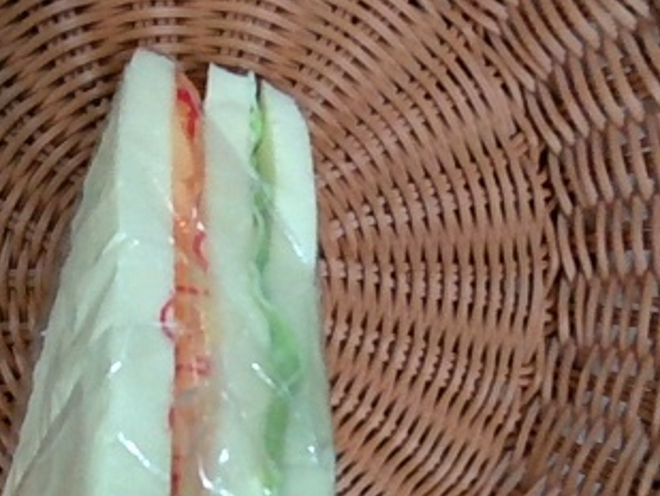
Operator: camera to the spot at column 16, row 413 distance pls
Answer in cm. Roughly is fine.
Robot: 23 centimeters
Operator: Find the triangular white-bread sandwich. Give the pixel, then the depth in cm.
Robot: column 189, row 422, 15 centimeters
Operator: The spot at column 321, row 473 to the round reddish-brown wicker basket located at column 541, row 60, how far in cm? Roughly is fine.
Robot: 14 centimeters
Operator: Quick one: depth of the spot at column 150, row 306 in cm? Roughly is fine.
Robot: 16 centimeters
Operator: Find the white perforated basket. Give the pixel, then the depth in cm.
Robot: I can't see the white perforated basket here.
